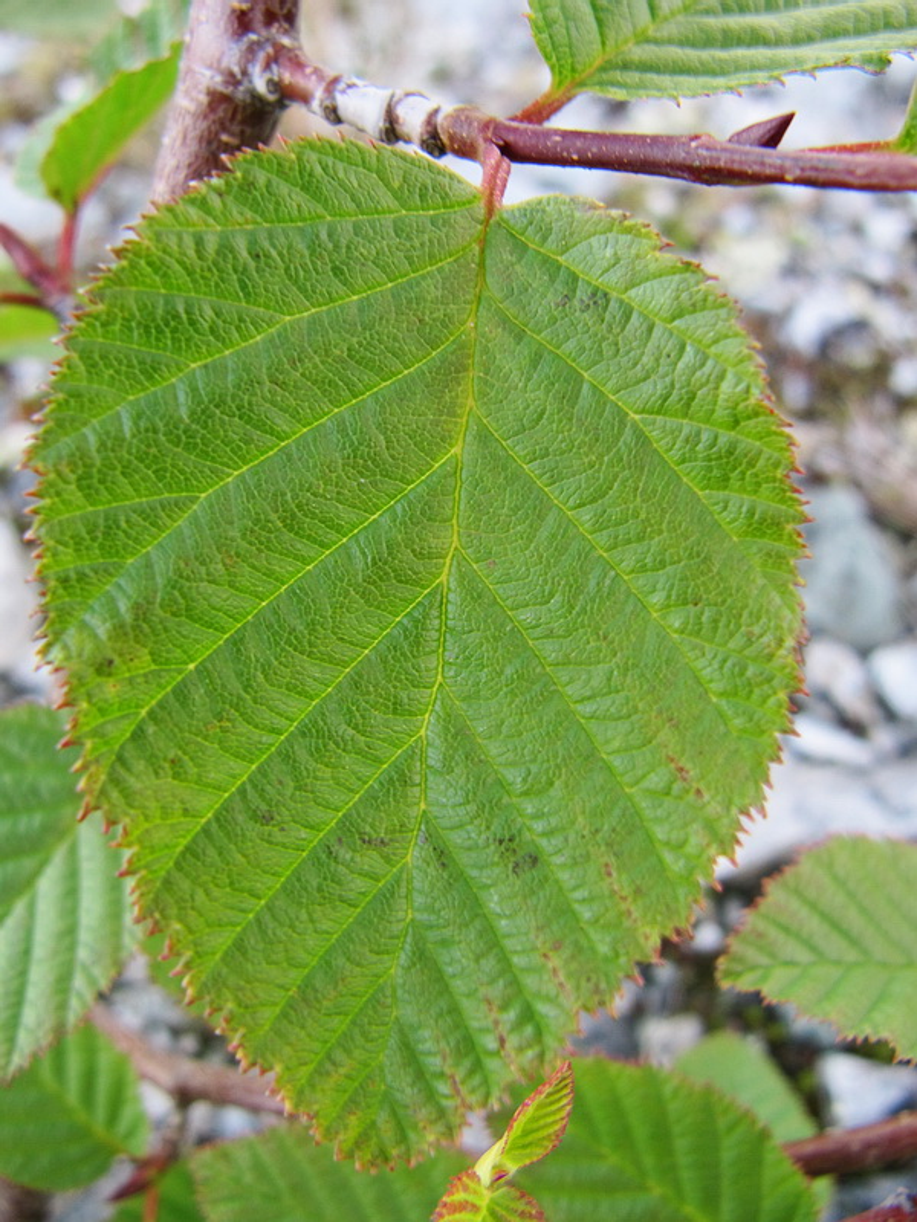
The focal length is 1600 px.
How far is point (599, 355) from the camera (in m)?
0.11
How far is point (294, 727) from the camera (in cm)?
10.7
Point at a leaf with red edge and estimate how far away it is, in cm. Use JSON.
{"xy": [531, 1128], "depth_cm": 10.0}
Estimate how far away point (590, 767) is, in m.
0.11
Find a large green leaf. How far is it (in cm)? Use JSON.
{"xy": [410, 616], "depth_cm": 10.8}
